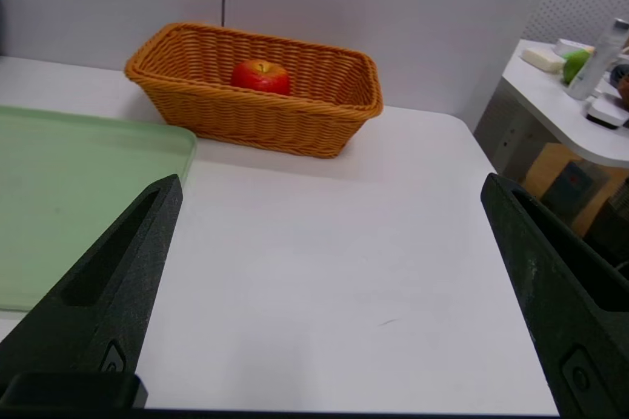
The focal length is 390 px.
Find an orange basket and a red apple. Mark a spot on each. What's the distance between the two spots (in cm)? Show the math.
Orange basket: pixel (305, 124), depth ≈ 44.8 cm
Red apple: pixel (259, 75), depth ≈ 47.4 cm
Difference across the image ≈ 8.4 cm
Depth difference = 47.4 - 44.8 = 2.6 cm
Distance = sqrt(difference across the image^2 + depth difference^2) = sqrt(8.4^2 + 2.6^2) = 8.8 cm
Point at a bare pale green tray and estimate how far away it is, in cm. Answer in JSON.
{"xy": [25, 177], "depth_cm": 39.4}
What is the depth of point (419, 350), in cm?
31.4
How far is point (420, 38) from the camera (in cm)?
57.4
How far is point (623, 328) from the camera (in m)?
0.069
